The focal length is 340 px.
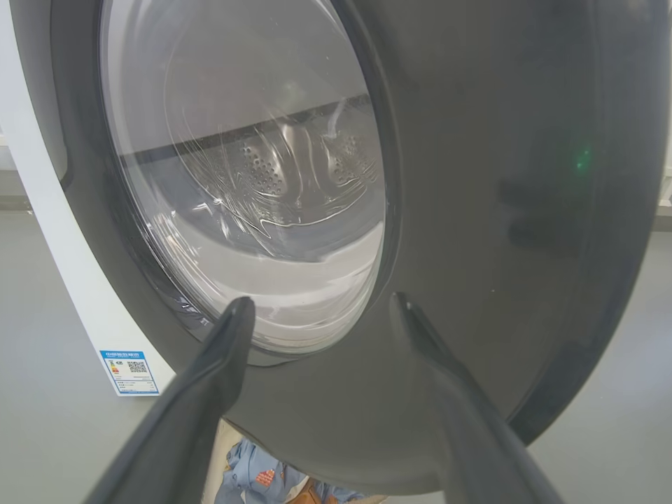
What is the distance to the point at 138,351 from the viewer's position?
1.677 feet

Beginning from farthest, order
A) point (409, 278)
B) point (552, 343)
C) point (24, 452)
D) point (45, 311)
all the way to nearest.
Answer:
point (45, 311) → point (24, 452) → point (409, 278) → point (552, 343)

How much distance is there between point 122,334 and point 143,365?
0.220ft

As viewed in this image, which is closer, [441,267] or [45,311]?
[441,267]

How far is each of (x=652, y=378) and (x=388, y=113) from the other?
91.1 cm

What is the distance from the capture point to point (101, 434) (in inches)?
20.78

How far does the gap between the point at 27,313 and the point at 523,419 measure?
0.968m

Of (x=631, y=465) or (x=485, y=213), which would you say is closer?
(x=485, y=213)

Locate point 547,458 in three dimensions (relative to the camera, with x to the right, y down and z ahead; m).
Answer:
(0.337, 0.330, 0.551)

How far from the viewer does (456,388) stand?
7.5 cm

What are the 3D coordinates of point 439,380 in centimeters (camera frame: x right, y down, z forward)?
(2.3, 2.9, 7.8)

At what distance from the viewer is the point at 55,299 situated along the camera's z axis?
2.550ft

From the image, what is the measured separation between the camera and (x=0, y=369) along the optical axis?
0.606 m

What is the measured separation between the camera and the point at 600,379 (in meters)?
0.691

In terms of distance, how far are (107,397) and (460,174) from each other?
0.693 metres

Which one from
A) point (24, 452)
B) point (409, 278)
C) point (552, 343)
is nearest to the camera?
point (552, 343)

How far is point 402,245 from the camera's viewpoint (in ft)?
0.474

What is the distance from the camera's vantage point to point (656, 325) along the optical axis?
0.849 meters

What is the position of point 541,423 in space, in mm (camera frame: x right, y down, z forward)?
(76, 64, 129)

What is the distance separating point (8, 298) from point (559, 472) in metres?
1.166

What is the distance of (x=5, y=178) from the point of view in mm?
1147

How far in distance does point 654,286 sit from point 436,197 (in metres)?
1.255
